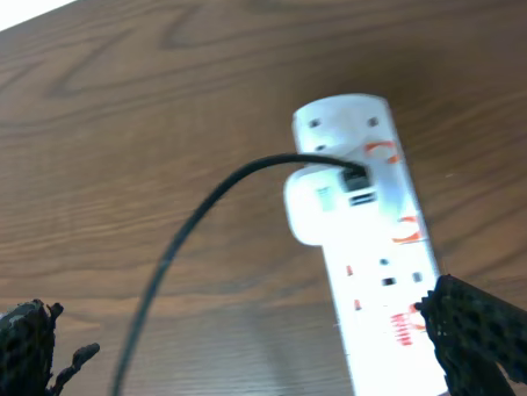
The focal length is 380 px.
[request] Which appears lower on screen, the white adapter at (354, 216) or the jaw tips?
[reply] The jaw tips.
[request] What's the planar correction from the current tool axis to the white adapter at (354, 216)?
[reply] 7.6 cm right and 4.0 cm down.
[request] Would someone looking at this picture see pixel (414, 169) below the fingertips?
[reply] No.
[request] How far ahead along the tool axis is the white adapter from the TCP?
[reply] Roughly 12.6 cm.
